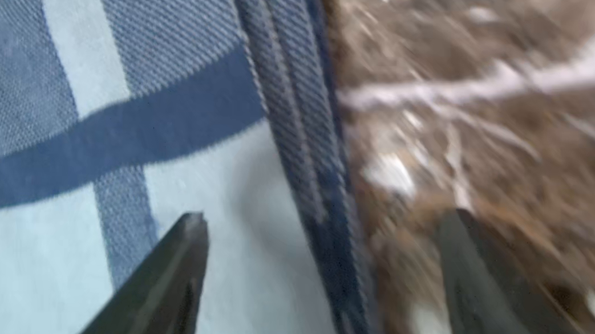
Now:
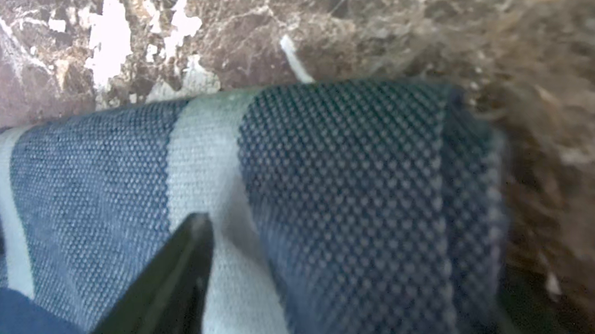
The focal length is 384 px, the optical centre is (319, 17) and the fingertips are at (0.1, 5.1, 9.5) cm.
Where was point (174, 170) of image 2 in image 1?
out of view
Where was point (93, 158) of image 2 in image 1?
out of view
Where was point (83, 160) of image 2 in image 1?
out of view
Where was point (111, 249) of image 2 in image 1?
[11, 70]
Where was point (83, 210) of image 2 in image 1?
out of view
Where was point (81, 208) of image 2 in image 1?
out of view
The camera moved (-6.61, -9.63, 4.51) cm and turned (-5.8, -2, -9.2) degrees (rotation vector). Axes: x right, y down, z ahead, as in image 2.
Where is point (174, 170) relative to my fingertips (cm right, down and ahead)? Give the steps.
Same point in image 1: out of view, so can't triangulate
Depth by eye ≈ 10.8 cm
Right of the camera ≈ -4.1 cm
Down from the camera ≈ 4.0 cm
Offset = (right, down, depth) - fingertips = (-4.1, 4.0, 10.8) - (0.1, 5.1, 9.5) = (-4.2, -1.1, 1.3) cm
Is that point where the fingertips would close? no
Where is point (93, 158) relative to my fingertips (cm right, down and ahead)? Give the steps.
Same point in image 1: out of view, so can't triangulate
Depth by eye ≈ 13.4 cm
Right of the camera ≈ -7.9 cm
Down from the camera ≈ 4.6 cm
Offset = (right, down, depth) - fingertips = (-7.9, 4.6, 13.4) - (0.1, 5.1, 9.5) = (-8.0, -0.5, 3.9) cm
Is that point where the fingertips would close? no
